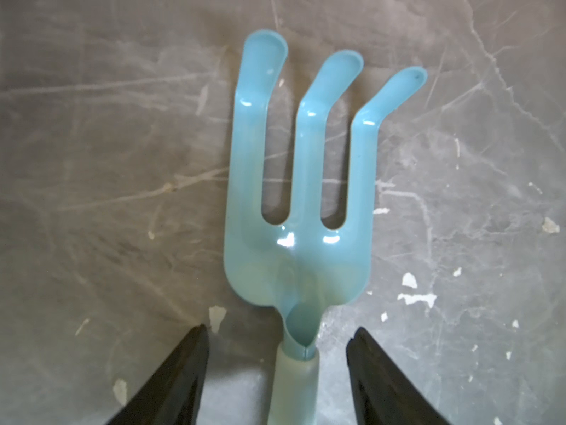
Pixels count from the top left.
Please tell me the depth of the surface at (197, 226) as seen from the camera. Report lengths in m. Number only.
0.09
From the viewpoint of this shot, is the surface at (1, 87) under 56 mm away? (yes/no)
No.
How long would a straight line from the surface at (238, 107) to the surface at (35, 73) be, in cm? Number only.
7
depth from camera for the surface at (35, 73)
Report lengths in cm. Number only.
8
